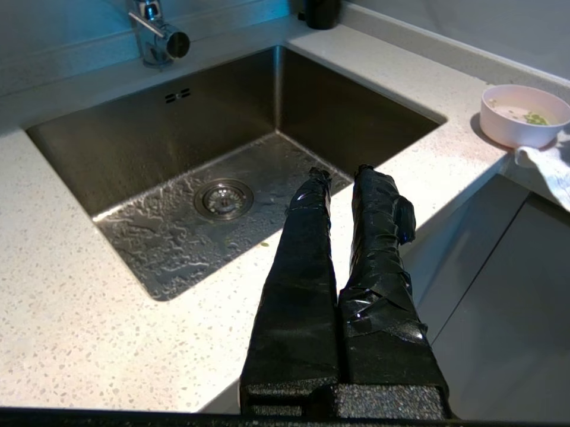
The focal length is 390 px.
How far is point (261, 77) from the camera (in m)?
0.794
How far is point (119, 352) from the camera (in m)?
0.313
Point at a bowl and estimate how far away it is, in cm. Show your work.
Position in the image: (532, 128)
Edge pixels: (480, 110), (565, 124)
Size in the image = √((565 − 480)² + (124 − 110)²) = 86 px
True size ≈ 12.0 cm
Distance from the camera = focal length × true size ÷ size in the image = 390 × 12.0 ÷ 86 = 54.4 cm
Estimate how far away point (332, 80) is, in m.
0.730
